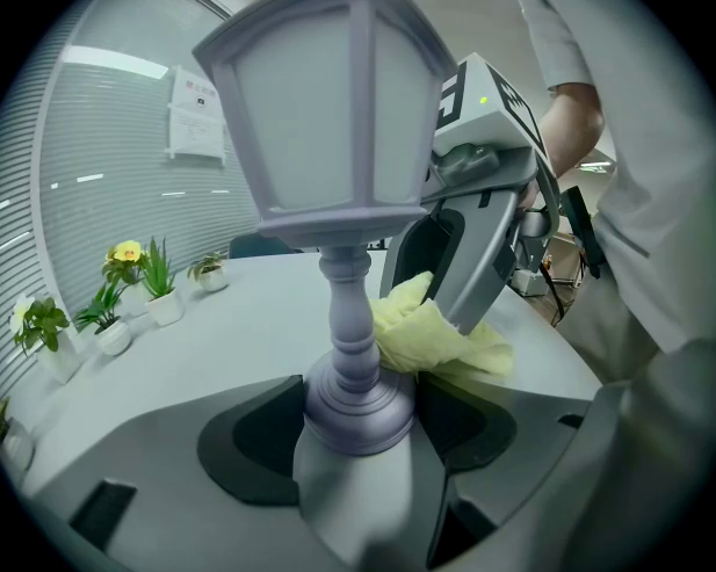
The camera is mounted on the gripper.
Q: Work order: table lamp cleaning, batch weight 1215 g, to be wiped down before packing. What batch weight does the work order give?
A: The work order gives a batch weight of 1215 g.
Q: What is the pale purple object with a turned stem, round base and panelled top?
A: A lantern-style lamp
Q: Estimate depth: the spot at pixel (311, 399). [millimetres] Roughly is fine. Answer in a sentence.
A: The z-distance from the camera to the spot at pixel (311, 399) is 80 mm.
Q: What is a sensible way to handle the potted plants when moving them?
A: Hold them upright by the pots
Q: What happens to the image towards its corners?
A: It darkens to black
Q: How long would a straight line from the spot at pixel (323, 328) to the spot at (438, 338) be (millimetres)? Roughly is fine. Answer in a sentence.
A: Measured in 3D, the distance from the spot at pixel (323, 328) to the spot at (438, 338) is 134 mm.
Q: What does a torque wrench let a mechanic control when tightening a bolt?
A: It lets the mechanic control how much turning force is applied to the bolt.
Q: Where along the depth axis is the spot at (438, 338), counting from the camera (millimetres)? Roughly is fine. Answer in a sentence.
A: The camera sees the spot at (438, 338) at a depth of 73 mm.
